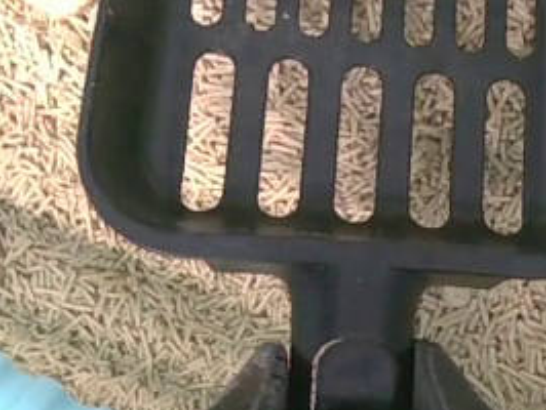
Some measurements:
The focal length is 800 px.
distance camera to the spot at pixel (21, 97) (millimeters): 224
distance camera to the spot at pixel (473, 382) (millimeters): 203
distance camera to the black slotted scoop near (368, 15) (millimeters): 187
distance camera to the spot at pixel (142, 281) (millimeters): 226
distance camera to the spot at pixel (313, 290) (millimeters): 141
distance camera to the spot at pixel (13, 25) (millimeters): 221
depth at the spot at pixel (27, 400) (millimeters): 157
